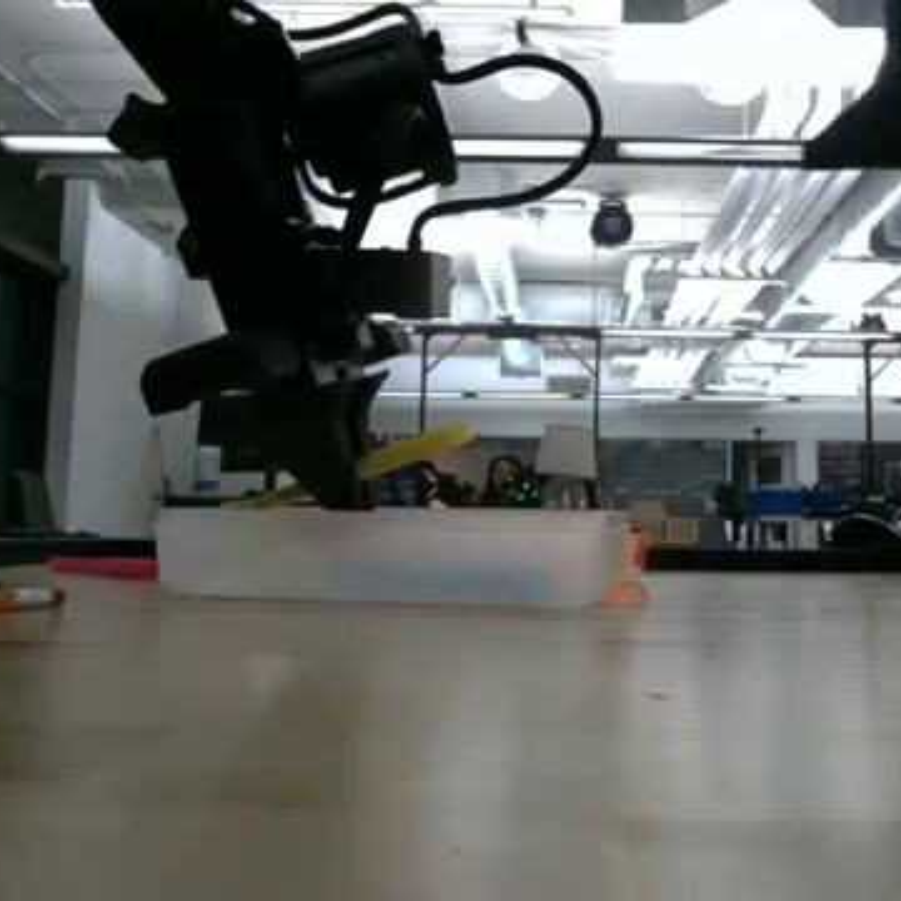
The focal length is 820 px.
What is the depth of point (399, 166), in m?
0.392
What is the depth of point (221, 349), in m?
0.310
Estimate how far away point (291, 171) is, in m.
0.386
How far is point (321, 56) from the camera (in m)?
0.391
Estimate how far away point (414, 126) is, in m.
0.378
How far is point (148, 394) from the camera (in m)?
0.318
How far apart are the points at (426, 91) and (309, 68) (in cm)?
6.4
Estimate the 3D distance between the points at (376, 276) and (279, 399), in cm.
7.0
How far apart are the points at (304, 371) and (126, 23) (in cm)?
18.5
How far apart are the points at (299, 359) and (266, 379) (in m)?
0.025
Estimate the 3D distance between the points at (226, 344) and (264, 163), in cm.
11.1
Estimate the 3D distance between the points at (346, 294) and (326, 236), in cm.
5.1
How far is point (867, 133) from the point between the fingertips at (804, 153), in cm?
4.3
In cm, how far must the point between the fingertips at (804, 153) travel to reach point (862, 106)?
4.4
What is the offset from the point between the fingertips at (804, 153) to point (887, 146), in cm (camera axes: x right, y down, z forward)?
5.0, 0.0, -1.5
